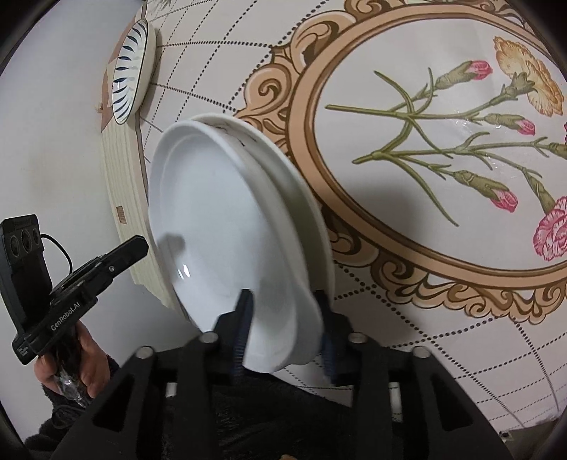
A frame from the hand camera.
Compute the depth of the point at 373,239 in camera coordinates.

4.5 in

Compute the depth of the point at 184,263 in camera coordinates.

7.9 in

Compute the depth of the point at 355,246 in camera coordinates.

4.8 in

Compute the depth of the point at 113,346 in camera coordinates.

19.5 in

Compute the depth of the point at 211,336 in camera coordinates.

3.1 in

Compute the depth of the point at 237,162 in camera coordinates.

3.4 in

